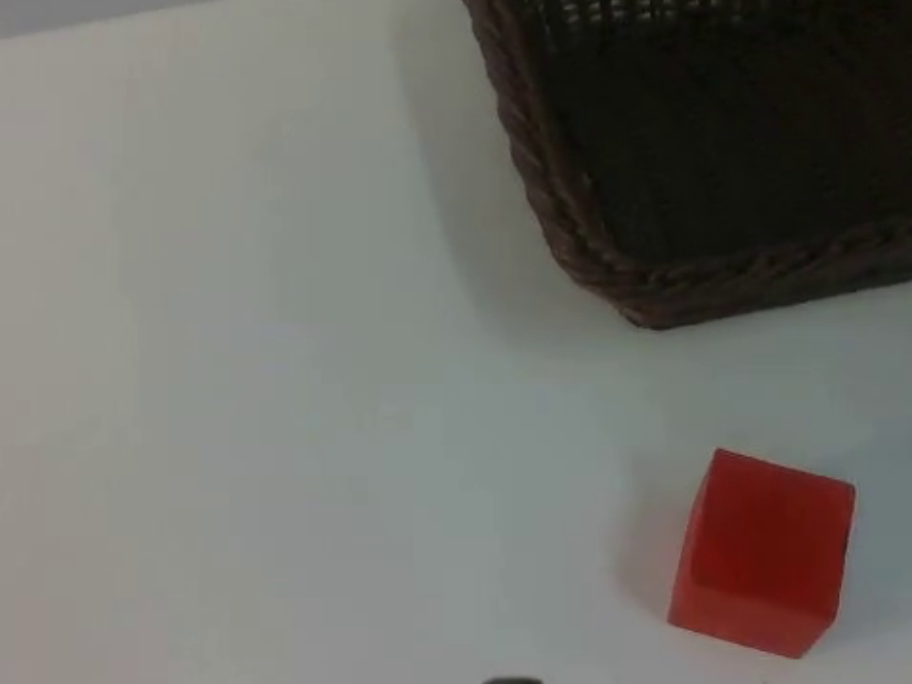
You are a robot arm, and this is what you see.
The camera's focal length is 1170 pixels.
Query: For my lab report, what is the width of the red cube (millimeters)?
Result: 52 millimetres
